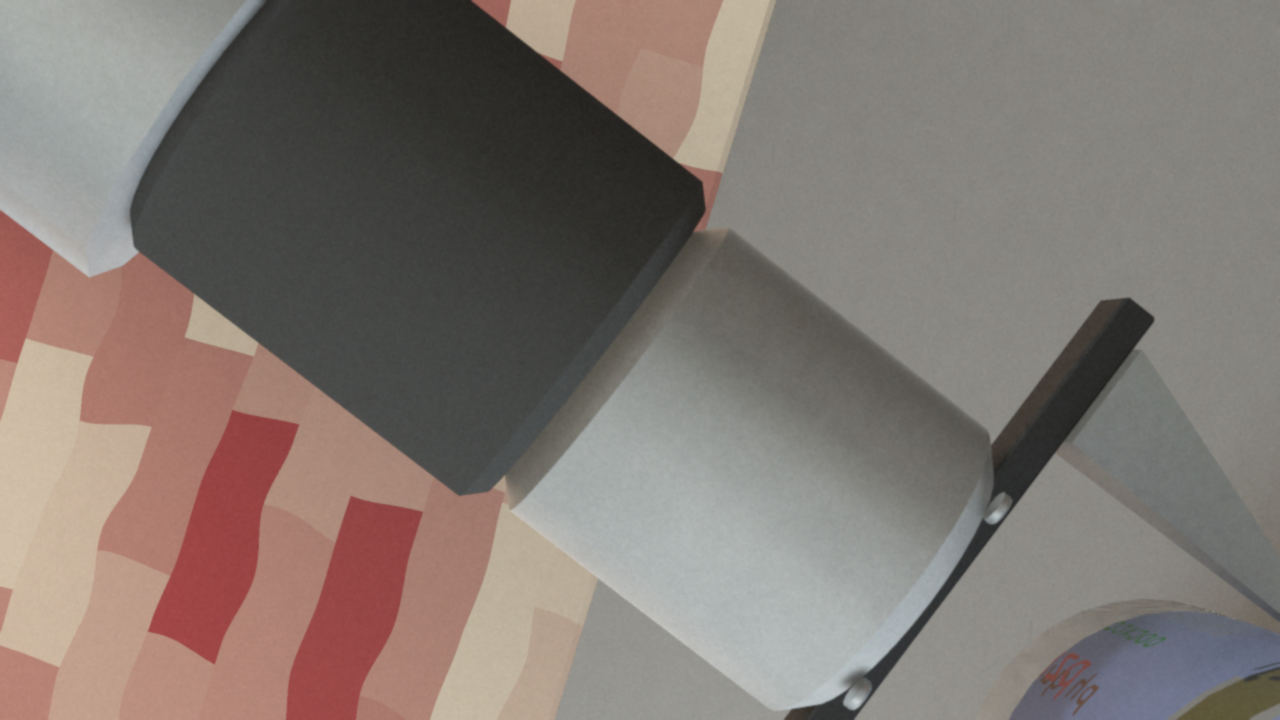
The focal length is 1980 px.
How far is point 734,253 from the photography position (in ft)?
0.956

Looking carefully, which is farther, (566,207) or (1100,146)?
(1100,146)

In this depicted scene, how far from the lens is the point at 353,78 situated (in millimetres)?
272

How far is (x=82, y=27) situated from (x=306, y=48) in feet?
0.097

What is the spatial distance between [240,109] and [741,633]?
103mm

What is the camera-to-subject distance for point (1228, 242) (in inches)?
62.63

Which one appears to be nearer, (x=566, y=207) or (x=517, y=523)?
(x=566, y=207)

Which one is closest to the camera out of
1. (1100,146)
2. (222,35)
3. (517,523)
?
(222,35)

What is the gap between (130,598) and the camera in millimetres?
642

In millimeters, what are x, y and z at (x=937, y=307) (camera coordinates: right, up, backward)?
(239, 42, -1586)

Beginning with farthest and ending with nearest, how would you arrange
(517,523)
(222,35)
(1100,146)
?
(1100,146) → (517,523) → (222,35)

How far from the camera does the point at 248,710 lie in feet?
2.097

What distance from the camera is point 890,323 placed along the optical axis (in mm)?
1584

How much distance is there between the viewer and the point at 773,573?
28.1 cm

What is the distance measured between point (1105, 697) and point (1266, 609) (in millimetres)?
36

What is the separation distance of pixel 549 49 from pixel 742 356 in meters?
0.391

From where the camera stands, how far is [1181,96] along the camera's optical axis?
1599mm

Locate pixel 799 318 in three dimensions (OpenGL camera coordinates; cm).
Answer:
(2.3, 0.6, -28.9)

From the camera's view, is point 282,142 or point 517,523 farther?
point 517,523

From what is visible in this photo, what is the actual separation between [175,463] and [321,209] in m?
0.392

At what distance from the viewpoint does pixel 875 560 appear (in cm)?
28.0

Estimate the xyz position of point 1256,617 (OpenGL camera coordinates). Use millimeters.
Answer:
(490, -204, -1569)

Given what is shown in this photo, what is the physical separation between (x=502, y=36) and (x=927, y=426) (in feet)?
0.278
